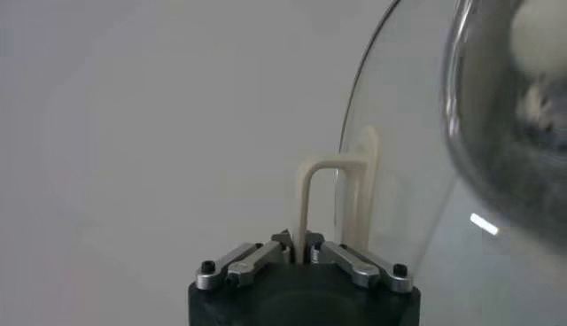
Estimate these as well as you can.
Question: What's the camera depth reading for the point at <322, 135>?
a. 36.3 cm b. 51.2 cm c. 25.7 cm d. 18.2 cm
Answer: b. 51.2 cm

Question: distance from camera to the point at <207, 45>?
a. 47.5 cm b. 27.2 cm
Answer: a. 47.5 cm

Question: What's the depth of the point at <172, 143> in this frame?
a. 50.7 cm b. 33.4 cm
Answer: a. 50.7 cm

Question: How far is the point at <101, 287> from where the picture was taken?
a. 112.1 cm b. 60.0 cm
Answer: b. 60.0 cm

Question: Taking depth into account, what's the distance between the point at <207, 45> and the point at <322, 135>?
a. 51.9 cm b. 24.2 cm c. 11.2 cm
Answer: b. 24.2 cm

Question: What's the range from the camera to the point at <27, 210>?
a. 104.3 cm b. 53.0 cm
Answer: b. 53.0 cm

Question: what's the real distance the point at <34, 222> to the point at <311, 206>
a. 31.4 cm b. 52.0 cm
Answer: b. 52.0 cm

